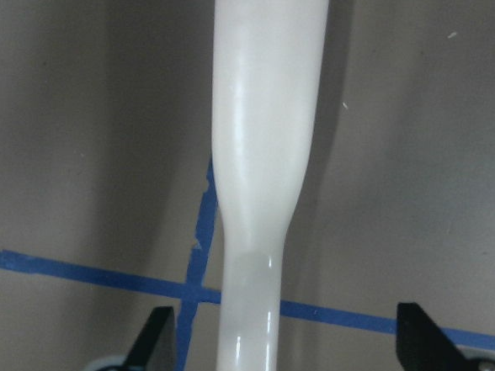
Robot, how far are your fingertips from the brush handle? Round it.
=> roughly 12 centimeters
